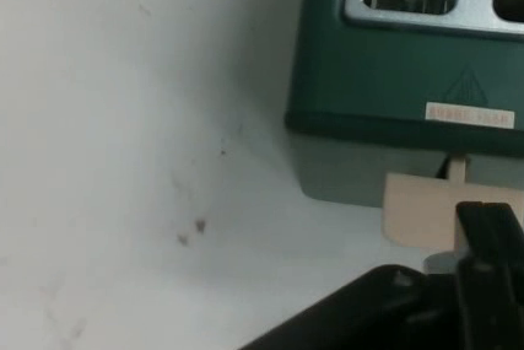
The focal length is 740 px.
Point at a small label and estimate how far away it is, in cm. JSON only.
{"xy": [470, 116], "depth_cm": 25.2}
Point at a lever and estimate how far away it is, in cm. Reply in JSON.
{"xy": [428, 215], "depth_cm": 25.8}
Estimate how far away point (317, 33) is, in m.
0.26
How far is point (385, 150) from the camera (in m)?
0.26
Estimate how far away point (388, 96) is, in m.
0.25
